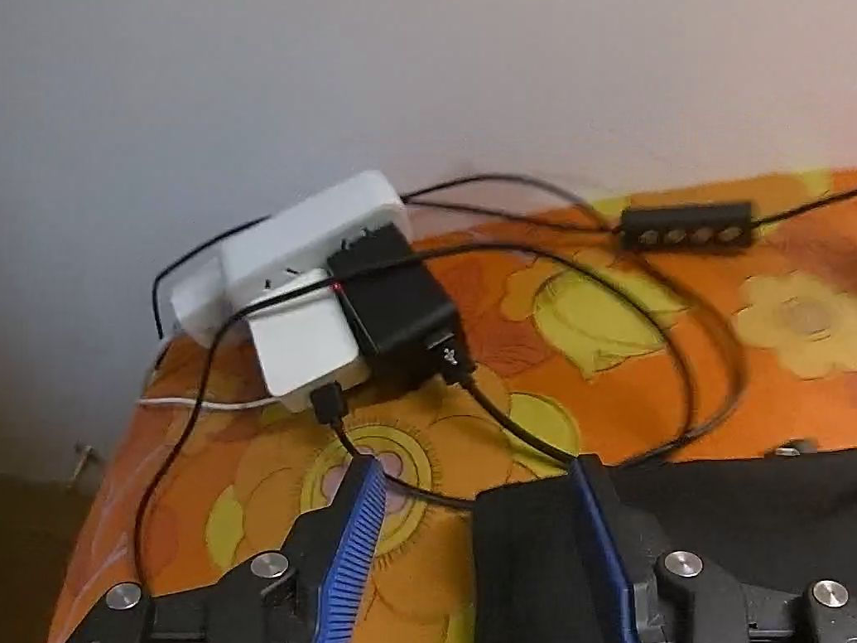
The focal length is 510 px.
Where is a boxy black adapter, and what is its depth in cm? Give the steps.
Location: (405, 321)
Endpoints: (353, 331), (445, 292)
Apparent size = √((445 - 353)² + (331 - 292)²) = 100 px
Actual size ≈ 4.2 cm
Depth = focal length × actual size / apparent size = 510 × 4.2 / 100 = 21.4 cm
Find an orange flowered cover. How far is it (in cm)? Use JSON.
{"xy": [828, 303], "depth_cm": 18.8}
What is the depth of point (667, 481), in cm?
15.3
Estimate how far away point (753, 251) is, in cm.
22.4
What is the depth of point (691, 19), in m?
0.205
